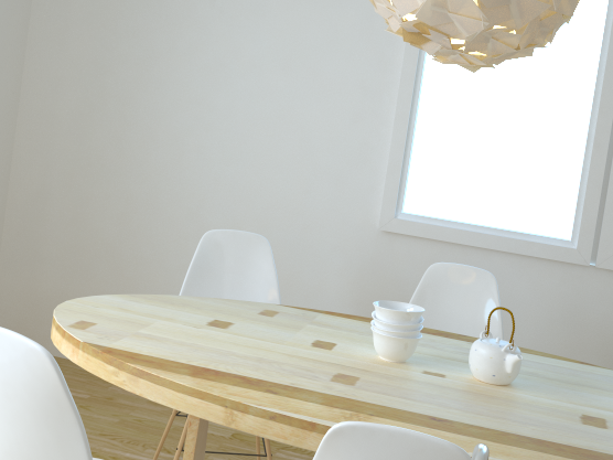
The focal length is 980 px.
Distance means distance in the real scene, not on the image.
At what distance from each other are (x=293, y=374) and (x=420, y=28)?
3.13 ft

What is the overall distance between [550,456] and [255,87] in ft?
8.83

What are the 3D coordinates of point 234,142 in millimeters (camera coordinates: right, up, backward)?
(-340, 411, -4578)

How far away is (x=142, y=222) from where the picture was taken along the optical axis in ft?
15.5

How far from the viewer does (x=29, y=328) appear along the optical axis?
493cm

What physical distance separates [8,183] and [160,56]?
40.1 inches

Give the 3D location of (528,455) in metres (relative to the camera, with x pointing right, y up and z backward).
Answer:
(0.50, -0.50, -2.22)

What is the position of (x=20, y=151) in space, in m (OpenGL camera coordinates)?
(-1.42, 0.39, -4.85)

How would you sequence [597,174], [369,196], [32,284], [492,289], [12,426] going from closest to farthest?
1. [12,426]
2. [492,289]
3. [597,174]
4. [369,196]
5. [32,284]

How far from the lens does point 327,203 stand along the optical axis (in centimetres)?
450

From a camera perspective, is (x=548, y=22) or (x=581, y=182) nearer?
(x=548, y=22)

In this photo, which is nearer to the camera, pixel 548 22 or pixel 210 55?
pixel 548 22

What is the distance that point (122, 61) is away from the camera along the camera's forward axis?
15.3 ft

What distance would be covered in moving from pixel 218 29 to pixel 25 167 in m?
1.21

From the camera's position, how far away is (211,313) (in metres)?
3.12

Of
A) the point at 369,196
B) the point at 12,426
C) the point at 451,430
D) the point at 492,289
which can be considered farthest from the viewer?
the point at 369,196

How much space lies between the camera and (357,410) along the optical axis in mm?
2359

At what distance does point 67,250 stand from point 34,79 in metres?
0.86

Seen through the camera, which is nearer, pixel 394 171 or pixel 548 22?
pixel 548 22

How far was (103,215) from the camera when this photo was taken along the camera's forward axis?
4.78 meters

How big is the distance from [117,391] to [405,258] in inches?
56.7

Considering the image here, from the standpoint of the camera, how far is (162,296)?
10.7 feet

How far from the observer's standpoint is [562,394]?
109 inches
